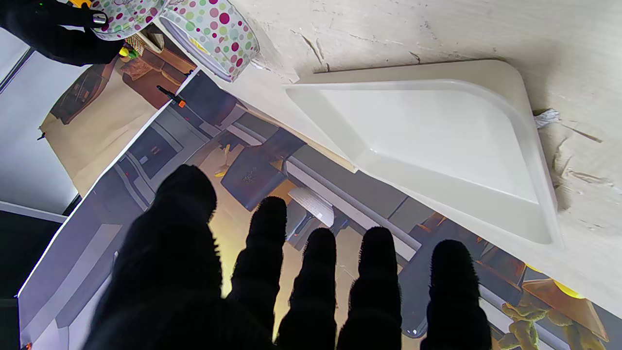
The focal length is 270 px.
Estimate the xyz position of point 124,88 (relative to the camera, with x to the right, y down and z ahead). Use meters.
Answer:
(-1.779, -0.931, 2.670)

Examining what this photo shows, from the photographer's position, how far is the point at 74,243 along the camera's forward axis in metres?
0.997

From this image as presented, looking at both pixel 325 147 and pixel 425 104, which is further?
pixel 325 147

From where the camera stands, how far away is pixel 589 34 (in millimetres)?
125

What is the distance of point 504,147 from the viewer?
0.229 m

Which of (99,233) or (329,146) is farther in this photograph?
(99,233)

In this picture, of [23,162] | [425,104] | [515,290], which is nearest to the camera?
[425,104]

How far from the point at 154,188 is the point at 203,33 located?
2.388 ft

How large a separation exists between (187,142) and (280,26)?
0.749m

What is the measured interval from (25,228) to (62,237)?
269.7cm

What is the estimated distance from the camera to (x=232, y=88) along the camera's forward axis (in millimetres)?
900

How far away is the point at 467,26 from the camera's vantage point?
164 mm

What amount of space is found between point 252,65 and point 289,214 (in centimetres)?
34.9

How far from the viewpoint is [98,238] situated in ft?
3.125

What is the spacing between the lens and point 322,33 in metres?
0.282

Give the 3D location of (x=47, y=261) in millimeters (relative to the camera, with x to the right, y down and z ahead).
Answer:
(-984, 317, 1016)

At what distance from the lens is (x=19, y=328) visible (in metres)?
0.931

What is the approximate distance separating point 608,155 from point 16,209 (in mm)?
4212

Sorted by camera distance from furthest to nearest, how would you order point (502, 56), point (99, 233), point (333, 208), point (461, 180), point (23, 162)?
point (23, 162), point (99, 233), point (333, 208), point (461, 180), point (502, 56)

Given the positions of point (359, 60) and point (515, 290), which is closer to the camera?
point (359, 60)

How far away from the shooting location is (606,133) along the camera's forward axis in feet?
0.525

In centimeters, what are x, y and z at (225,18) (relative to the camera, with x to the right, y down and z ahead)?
(-10.3, -22.1, 36.2)

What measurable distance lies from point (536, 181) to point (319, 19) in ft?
0.761
